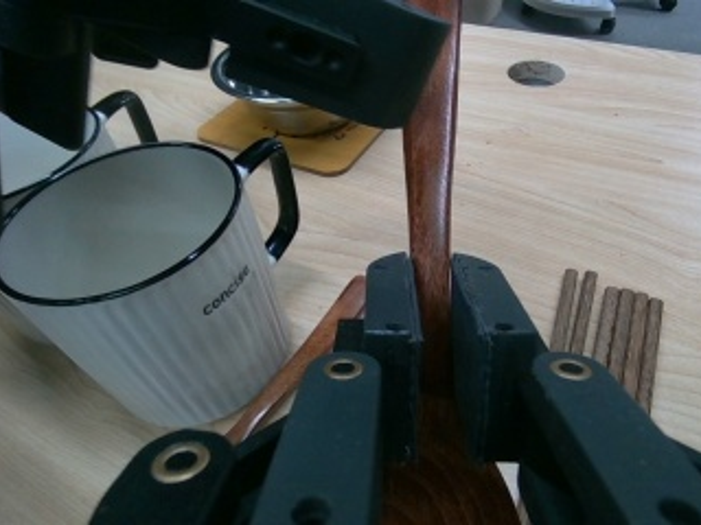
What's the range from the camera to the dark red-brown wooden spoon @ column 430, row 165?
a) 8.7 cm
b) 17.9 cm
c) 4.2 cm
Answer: a)
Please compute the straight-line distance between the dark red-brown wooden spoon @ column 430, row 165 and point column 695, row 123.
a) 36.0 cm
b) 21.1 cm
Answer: a)
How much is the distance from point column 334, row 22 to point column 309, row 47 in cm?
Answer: 0.7 cm
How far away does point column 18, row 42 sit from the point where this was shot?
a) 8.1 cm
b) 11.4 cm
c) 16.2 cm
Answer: a)
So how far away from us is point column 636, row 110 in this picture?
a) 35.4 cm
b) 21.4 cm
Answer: a)
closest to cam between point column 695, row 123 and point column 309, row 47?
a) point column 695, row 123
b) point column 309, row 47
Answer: b)
